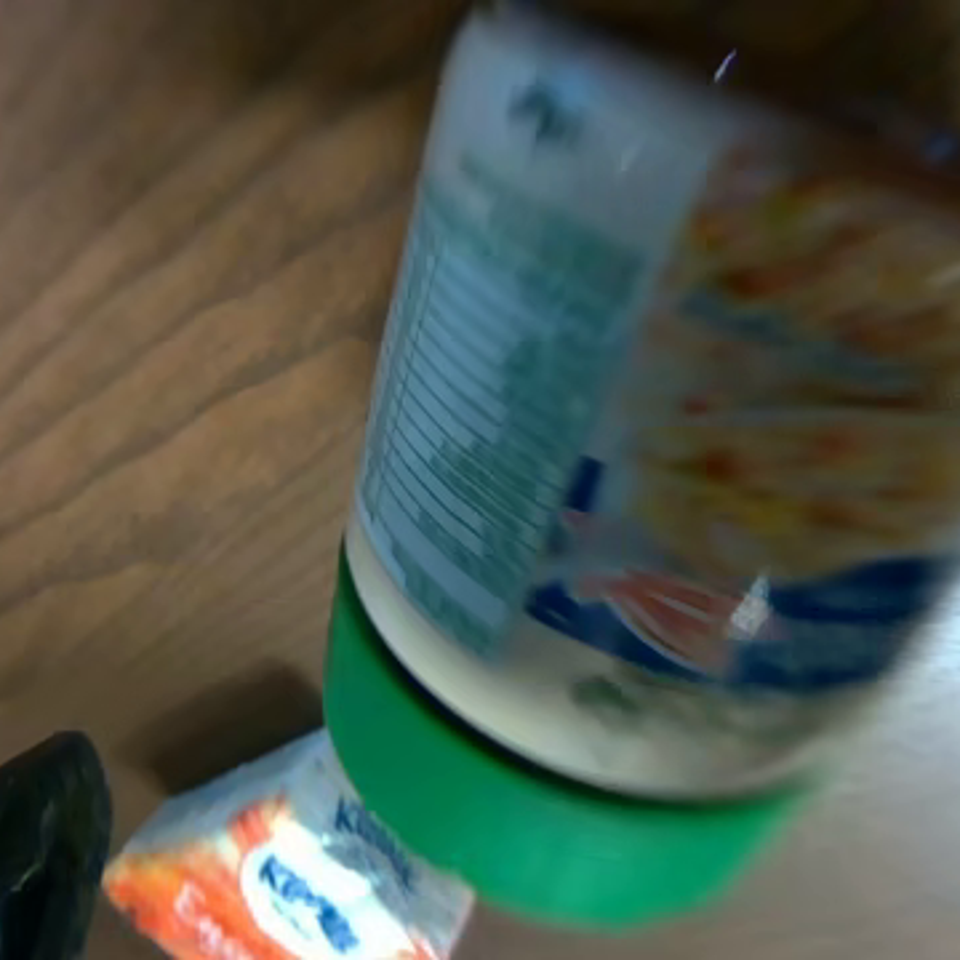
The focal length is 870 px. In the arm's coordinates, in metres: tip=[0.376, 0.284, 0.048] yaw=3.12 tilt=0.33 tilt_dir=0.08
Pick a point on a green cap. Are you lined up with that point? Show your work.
Green cap: pixel (574, 854)
Where the gripper would land: (526, 794)
Error right in the image ≈ 0.007 m
Error up in the image ≈ -0.003 m
Image right, in the arm's axes = (cos(yaw), sin(yaw)) = (cos(3.12), sin(3.12)) = (-1.000, 0.022)
Image up, in the arm's axes = (-sin(yaw), cos(yaw)) = (-0.022, -1.000)
Move = error right × image right + error up × image up = 0.007 × (-1.000, 0.022) + (-0.003) × (-0.022, -1.000) = (-0.007, 0.003) m
Goal = tip + move = (0.376, 0.284) + (-0.007, 0.003) = (0.369, 0.287) m
Distance to move = √((-0.007)² + 0.003²) = 0.008 m
Lined up (within 0.02 m)? 0.008 < 0.02, so yes
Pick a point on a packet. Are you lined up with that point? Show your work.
Packet: pixel (260, 876)
Where the gripper would land: (526, 794)
Error right in the image ≈ -0.071 m
Error up in the image ≈ -0.084 m
Image right, in the arm's axes = (cos(yaw), sin(yaw)) = (cos(3.12), sin(3.12)) = (-1.000, 0.022)
Image up, in the arm's axes = (-sin(yaw), cos(yaw)) = (-0.022, -1.000)
Move = error right × image right + error up × image up = -0.071 × (-1.000, 0.022) + (-0.084) × (-0.022, -1.000) = (0.073, 0.082) m
Goal = tip + move = (0.376, 0.284) + (0.073, 0.082) = (0.449, 0.366) m
Distance to move = √(0.073² + 0.082²) = 0.110 m
Lined up (within 0.02 m)? 0.110 ≥ 0.02, so no
